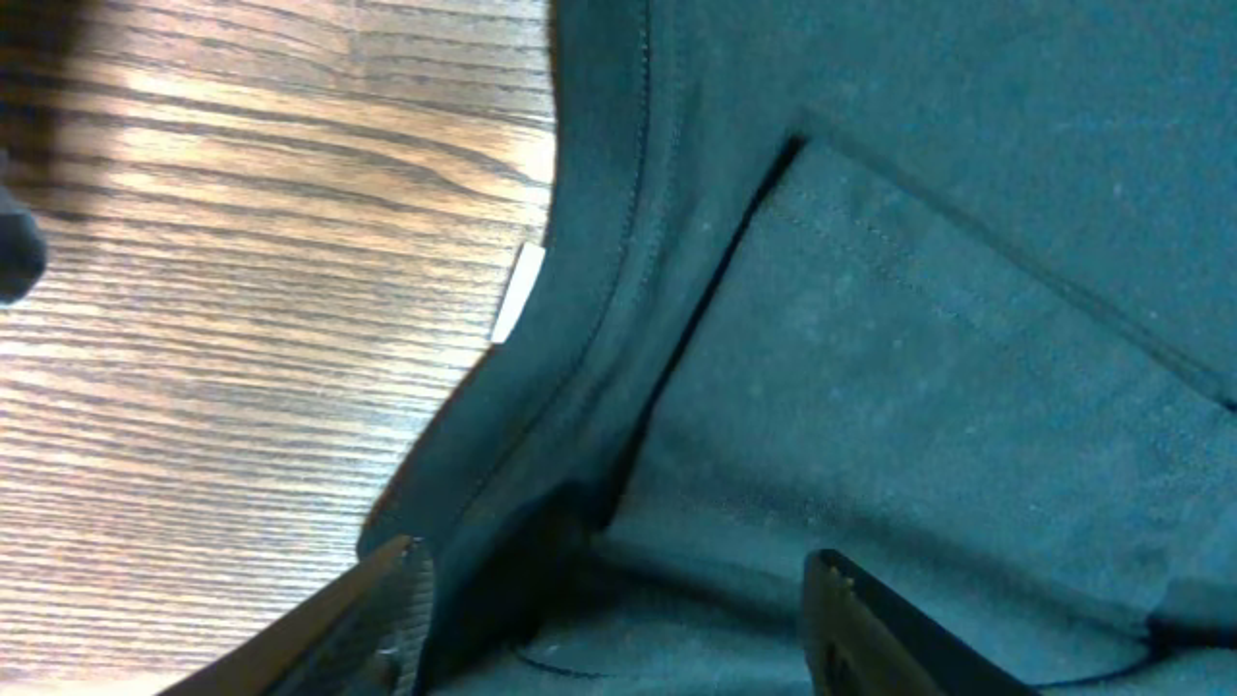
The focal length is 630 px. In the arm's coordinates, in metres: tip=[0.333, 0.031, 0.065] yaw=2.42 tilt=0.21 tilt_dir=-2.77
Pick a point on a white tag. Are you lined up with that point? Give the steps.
White tag: at (530, 258)
Spot straight below the gripper: (591, 402)
Gap right in the image ≈ -0.015 m
Gap up in the image ≈ 0.038 m
Image right, in the arm's axes = (cos(yaw), sin(yaw)) = (cos(2.42), sin(2.42)) = (-0.751, 0.661)
Image up, in the arm's axes = (-sin(yaw), cos(yaw)) = (-0.661, -0.751)
Move = gap right × image right + gap up × image up = -0.015 × (-0.751, 0.661) + 0.038 × (-0.661, -0.751) = (-0.014, -0.038) m
Goal = tip + move = (0.333, 0.031) + (-0.014, -0.038) = (0.319, -0.007) m
Distance to move = √((-0.014)² + (-0.038)²) = 0.040 m
Lined up (within 0.02 m)? 0.040 ≥ 0.02, so no
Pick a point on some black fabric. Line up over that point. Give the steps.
Black fabric: at (870, 348)
Spot straight below the gripper: (591, 402)
Gap right in the image ≈ 0.075 m
Gap up in the image ≈ 0.014 m
Image right, in the arm's axes = (cos(yaw), sin(yaw)) = (cos(2.42), sin(2.42)) = (-0.751, 0.661)
Image up, in the arm's axes = (-sin(yaw), cos(yaw)) = (-0.661, -0.751)
Move = gap right × image right + gap up × image up = 0.075 × (-0.751, 0.661) + 0.014 × (-0.661, -0.751) = (-0.066, 0.039) m
Goal = tip + move = (0.333, 0.031) + (-0.066, 0.039) = (0.267, 0.070) m
Distance to move = √((-0.066)² + 0.039²) = 0.077 m
Lined up already (within 0.02 m)? 0.077 ≥ 0.02, so no
